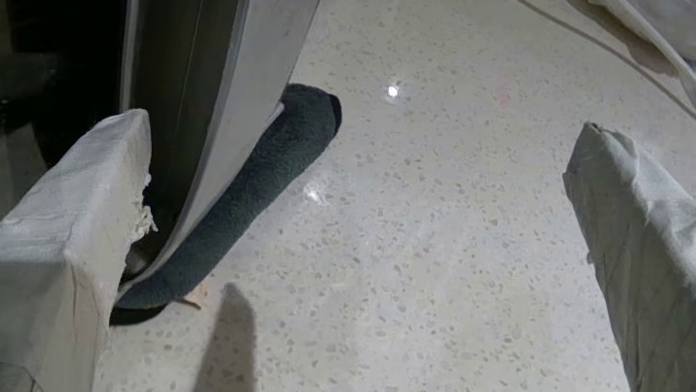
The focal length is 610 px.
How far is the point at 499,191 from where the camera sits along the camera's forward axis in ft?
1.141

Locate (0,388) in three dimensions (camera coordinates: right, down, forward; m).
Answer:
(-0.039, 0.022, 0.066)

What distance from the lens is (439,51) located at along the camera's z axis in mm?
406

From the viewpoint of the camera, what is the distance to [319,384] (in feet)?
0.804

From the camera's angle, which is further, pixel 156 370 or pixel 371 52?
pixel 371 52

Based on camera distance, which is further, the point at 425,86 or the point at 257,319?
the point at 425,86

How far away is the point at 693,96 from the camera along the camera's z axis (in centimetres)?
47.7

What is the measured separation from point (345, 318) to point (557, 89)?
0.251 metres

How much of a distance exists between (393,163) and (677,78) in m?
0.299

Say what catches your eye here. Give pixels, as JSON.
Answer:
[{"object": "white cable", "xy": [641, 17]}]

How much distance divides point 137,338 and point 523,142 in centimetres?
25.7

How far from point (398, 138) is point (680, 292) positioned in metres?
0.258

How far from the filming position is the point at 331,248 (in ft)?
0.938

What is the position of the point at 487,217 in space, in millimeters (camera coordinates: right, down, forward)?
(74, 11, 332)

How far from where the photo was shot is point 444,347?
0.274m

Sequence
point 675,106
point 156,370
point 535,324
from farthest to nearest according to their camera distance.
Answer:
point 675,106, point 535,324, point 156,370

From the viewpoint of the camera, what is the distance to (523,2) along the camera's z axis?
48.2cm

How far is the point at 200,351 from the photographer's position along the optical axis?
23.6 centimetres
